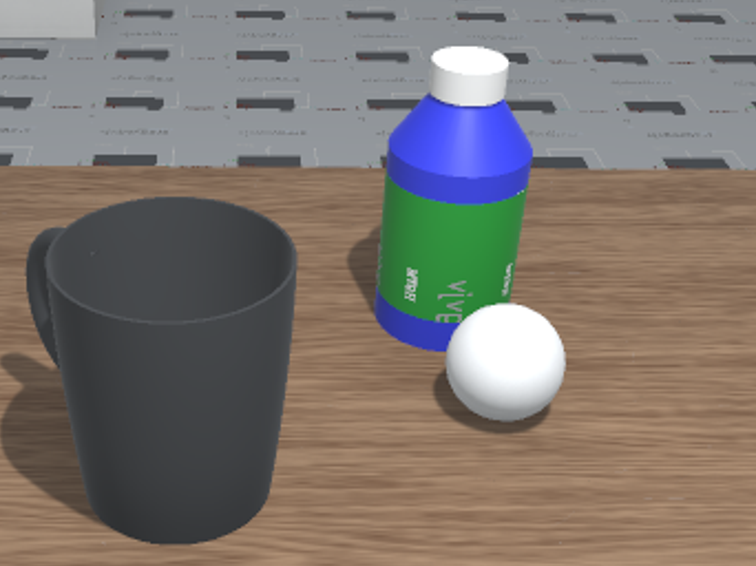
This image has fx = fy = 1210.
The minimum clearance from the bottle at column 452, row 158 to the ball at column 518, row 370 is 18 mm.
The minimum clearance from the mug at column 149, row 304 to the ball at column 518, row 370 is 73 mm.
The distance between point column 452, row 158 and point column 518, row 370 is 87 mm.
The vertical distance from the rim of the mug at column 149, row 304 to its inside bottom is 93 mm.
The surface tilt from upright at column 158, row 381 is 2 degrees.
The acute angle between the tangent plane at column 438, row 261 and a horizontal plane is 90 degrees.
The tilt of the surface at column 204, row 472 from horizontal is 85 degrees.
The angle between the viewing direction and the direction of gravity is 59 degrees.
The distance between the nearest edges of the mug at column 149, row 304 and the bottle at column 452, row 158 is 89 mm.
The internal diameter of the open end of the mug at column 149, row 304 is 78 mm.
